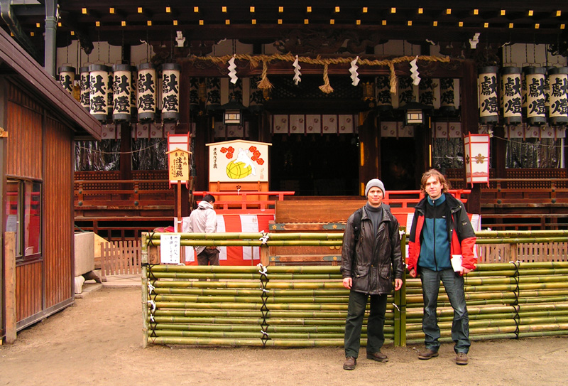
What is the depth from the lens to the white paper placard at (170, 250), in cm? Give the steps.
Edges: (170, 233), (169, 263)
True span parallel to the image plane ≈ 31.2 cm
Apparent span = sqrt((170 - 169)^2 + (263 - 233)^2) = 30 px
Focal length ≈ 450 px
Distance from the camera = focal length * true span / apparent span = 450 * 31.2 / 30 = 468.0 cm
